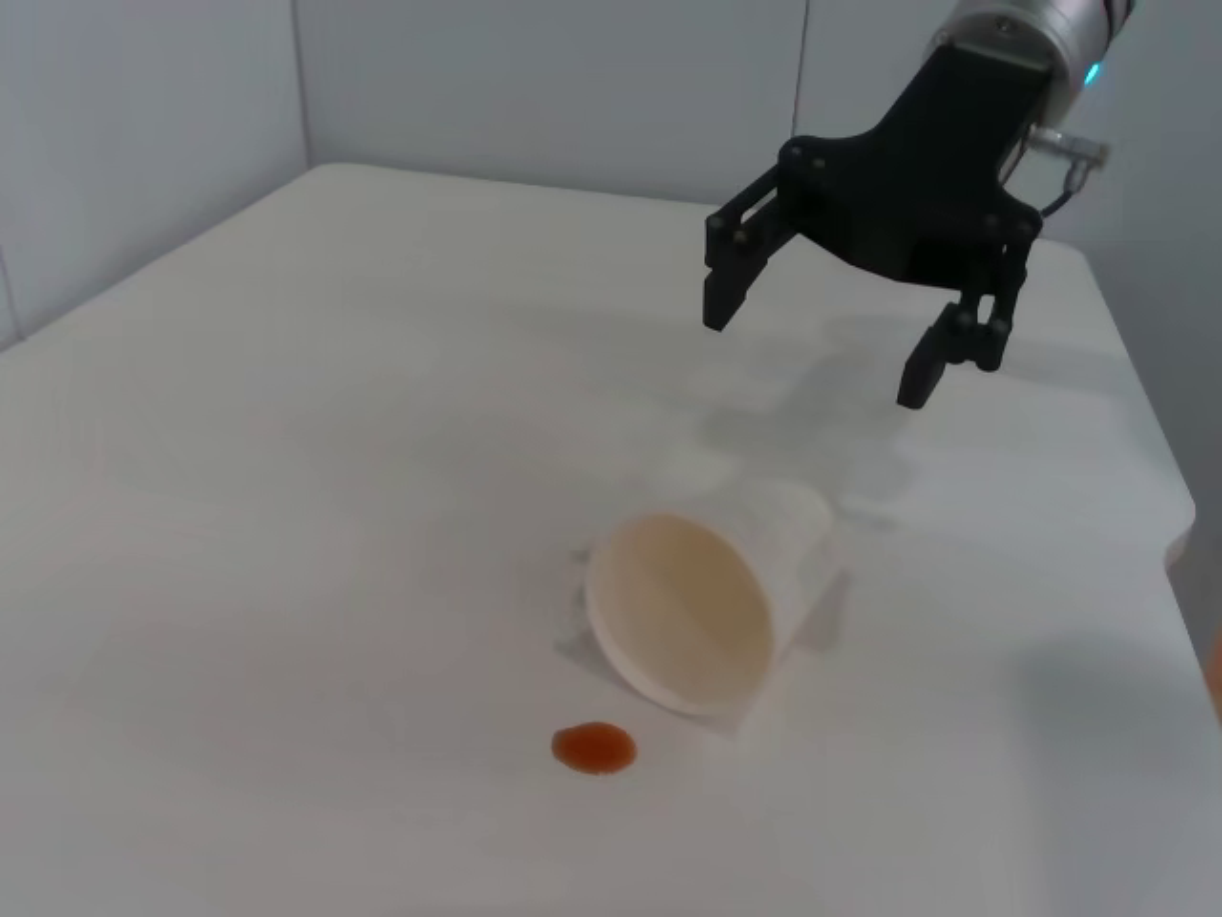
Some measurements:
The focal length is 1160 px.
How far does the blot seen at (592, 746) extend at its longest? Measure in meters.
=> Around 0.027 meters
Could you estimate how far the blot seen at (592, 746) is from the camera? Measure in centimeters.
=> Around 38.0 centimeters
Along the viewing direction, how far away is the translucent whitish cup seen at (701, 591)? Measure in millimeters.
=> Around 429 millimeters
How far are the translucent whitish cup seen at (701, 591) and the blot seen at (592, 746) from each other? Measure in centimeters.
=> Around 7.8 centimeters
